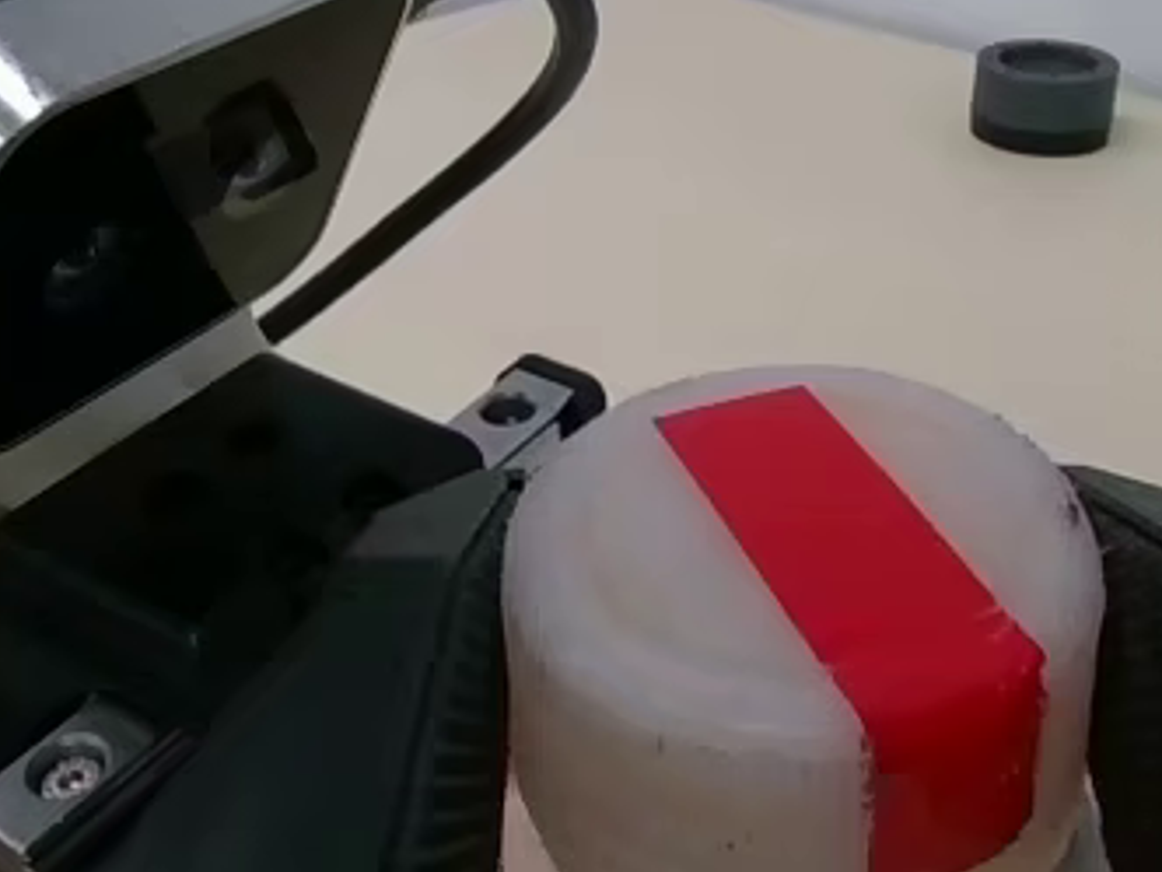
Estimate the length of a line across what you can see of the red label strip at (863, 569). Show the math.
Physical span ≈ 3.4 cm
Edge pixels: (781, 390), (993, 852)
Apparent span = √((993 - 781)² + (852 - 390)²) = 508 px
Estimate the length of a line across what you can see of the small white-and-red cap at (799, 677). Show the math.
Physical span ≈ 3.5 cm
Edge pixels: (512, 677), (1090, 677)
Apparent span = 1090 - 512 = 578 px
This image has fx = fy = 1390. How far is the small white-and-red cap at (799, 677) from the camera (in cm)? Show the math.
Depth = focal length × physical span / apparent span = 1390 × 3.5 / 578 = 8.4 cm
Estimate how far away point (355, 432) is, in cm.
15.4
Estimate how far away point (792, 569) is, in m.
0.085
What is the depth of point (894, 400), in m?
0.099
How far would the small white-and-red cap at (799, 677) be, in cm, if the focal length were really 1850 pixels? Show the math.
Depth = focal length × physical span / apparent span = 1850 × 3.5 / 578 = 11.2 cm
